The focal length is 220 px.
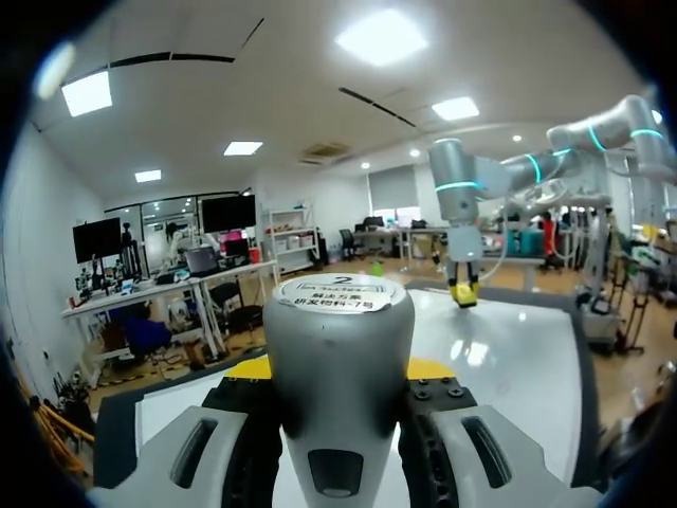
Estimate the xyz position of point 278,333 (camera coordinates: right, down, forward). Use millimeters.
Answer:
(-20, 23, 66)

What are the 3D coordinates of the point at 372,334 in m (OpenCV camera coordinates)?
(0.008, 0.021, 0.061)

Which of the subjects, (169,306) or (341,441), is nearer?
(341,441)

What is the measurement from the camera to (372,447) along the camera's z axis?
0.067 meters

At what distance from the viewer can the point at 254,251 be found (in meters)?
2.065

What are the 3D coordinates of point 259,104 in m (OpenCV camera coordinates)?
(-1.028, -1.921, 2.093)

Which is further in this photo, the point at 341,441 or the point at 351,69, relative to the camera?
the point at 351,69

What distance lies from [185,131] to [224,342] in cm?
283.6

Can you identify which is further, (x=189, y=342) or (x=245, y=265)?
(x=245, y=265)

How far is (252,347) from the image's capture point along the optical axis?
192.1 cm

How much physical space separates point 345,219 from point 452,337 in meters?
5.693

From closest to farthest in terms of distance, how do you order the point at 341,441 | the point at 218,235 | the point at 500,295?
the point at 341,441 → the point at 500,295 → the point at 218,235

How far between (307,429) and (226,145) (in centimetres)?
411.5

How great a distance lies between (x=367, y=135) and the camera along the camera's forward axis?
3.537 m

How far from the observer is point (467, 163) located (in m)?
0.414

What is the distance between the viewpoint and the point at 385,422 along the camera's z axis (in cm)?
6.9

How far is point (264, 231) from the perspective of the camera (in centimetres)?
486.4

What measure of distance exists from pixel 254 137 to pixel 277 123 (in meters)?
0.557

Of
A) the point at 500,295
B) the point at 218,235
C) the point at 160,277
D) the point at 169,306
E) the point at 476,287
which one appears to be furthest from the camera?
the point at 169,306

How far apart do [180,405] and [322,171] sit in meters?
5.835

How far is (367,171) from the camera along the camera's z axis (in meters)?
5.725

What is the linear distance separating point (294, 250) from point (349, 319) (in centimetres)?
505.7

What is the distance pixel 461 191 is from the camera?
423mm
